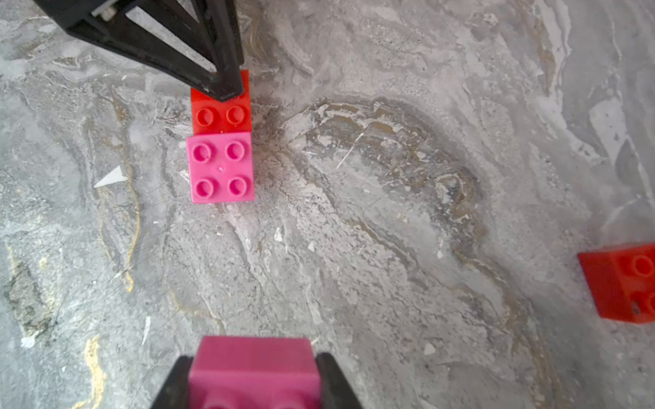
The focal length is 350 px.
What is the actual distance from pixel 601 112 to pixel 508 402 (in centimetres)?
16.5

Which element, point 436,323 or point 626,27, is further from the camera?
point 626,27

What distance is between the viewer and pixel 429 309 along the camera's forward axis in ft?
0.674

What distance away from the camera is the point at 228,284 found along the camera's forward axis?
0.189 meters

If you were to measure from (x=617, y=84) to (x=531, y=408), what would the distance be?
183 millimetres

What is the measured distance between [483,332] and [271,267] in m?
0.117

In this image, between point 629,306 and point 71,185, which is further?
point 629,306

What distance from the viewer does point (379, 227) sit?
0.208m

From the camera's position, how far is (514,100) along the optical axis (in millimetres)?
234

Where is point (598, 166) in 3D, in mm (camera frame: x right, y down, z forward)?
(151, -22, 234)

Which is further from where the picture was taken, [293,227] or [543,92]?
[543,92]

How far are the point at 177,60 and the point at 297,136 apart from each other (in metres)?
0.086

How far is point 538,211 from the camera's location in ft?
0.736

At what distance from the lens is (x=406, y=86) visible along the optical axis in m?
0.225

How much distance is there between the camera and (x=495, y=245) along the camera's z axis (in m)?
0.217

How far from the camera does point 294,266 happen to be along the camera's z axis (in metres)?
0.197

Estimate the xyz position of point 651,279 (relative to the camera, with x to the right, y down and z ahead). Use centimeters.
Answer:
(15.2, 3.2, 20.6)

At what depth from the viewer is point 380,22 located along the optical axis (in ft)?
0.752

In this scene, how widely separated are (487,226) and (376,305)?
7.6 cm

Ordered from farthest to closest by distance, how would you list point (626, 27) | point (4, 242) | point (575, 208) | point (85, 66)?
point (626, 27) → point (575, 208) → point (85, 66) → point (4, 242)

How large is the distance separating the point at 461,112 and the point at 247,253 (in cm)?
15.1

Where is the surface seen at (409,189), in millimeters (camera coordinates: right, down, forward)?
(44, -9, 214)

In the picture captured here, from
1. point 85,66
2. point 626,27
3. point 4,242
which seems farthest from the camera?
point 626,27
